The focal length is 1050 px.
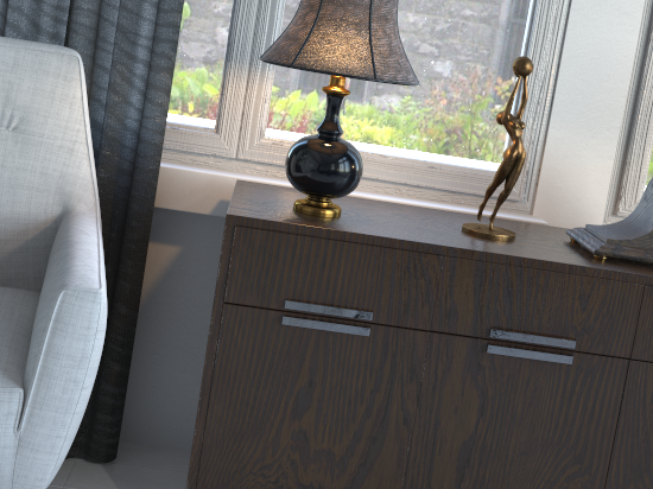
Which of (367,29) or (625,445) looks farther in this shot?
(625,445)

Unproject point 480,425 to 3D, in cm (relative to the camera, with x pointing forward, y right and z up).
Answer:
(179, 26, -30)

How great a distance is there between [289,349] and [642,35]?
1027 millimetres

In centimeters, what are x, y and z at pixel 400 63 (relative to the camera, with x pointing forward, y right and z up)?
(173, 12, 30)

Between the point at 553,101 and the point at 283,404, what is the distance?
2.89ft

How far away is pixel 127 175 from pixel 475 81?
0.74 m

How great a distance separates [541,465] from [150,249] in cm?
91

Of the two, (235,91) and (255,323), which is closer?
(255,323)

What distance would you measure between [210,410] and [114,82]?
66cm

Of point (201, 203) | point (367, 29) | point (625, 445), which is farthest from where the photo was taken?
point (201, 203)

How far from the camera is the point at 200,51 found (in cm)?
214

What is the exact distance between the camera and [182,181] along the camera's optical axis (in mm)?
2104

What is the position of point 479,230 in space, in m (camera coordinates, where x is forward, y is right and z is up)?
(1.85, 0.27, 0.02)

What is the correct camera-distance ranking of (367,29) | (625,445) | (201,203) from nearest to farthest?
1. (367,29)
2. (625,445)
3. (201,203)

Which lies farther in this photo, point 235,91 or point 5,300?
point 235,91

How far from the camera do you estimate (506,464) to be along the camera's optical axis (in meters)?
1.80

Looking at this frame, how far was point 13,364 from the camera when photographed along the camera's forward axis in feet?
5.01

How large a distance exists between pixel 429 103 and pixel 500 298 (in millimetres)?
591

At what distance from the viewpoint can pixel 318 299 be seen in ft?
5.66

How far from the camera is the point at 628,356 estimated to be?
1.77 meters

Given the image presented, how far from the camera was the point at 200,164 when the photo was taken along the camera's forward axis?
2.18 meters

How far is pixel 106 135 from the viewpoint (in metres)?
2.01

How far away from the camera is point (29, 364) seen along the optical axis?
1.48m
